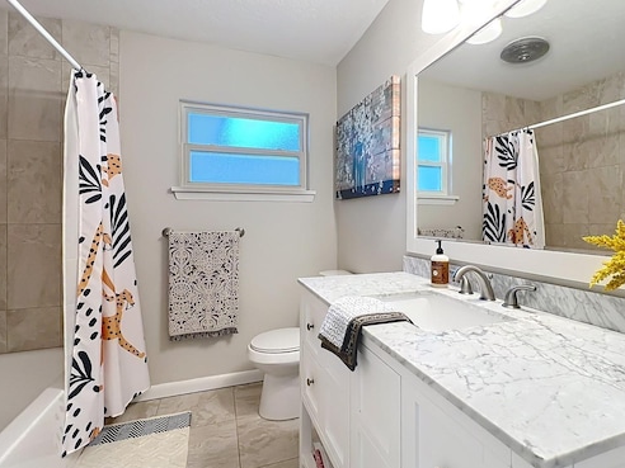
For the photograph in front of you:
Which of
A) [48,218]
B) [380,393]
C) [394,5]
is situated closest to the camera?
[380,393]

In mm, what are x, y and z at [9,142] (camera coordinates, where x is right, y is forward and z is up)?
(-1667, 2076, 517)

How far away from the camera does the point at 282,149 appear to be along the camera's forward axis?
2.53m

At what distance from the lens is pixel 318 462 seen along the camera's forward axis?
4.23 ft

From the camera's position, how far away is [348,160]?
7.23ft

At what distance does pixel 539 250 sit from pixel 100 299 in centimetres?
197

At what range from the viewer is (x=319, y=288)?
127cm

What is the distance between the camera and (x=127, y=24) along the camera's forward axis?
2.13m

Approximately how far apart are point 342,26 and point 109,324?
2149mm

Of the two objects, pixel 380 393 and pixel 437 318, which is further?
pixel 437 318

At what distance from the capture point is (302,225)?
2535 mm

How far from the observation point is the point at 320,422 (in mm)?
1181

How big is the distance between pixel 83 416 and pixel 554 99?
231cm

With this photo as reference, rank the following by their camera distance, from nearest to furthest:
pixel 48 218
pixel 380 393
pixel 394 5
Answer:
pixel 380 393
pixel 394 5
pixel 48 218

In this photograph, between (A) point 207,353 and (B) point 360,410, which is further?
(A) point 207,353

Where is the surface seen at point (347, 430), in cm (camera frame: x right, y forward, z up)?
(10, 95, -54)

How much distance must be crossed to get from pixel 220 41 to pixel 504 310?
7.57ft

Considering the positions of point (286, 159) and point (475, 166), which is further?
point (286, 159)

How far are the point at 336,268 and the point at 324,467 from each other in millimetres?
1492

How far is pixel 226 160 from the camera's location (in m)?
2.47

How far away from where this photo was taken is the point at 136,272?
2267 millimetres

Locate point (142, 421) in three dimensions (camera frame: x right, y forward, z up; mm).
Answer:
(-931, 2053, -1050)

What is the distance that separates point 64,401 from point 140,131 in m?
1.52
